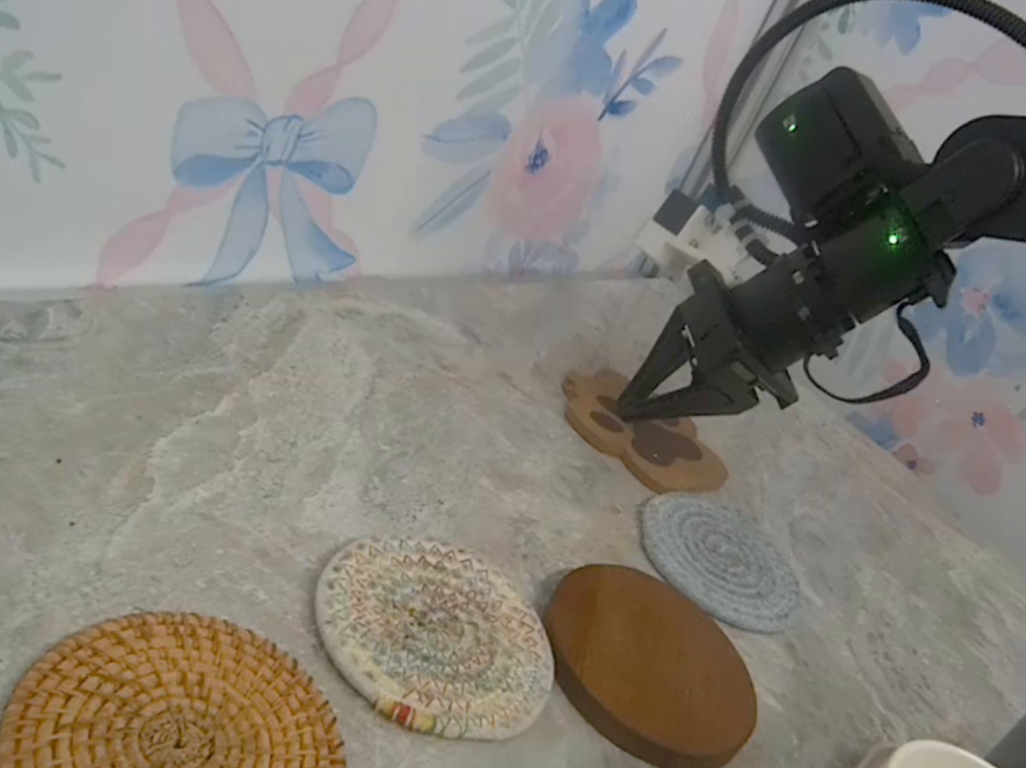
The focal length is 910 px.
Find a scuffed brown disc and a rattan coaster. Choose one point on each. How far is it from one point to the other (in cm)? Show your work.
Scuffed brown disc: at (648, 665), depth ~ 41.9 cm
Rattan coaster: at (170, 756), depth ~ 29.0 cm
Gap in the image plane ~ 17.0 cm
Depth gap = 41.9 - 29.0 = 12.9 cm
Total distance = sqrt(gap in the image plane**2 + depth gap**2) = sqrt(17.0**2 + 12.9**2) = 21.3 cm
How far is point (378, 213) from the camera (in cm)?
64.5
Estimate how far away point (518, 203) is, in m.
0.76
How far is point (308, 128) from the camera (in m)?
0.56
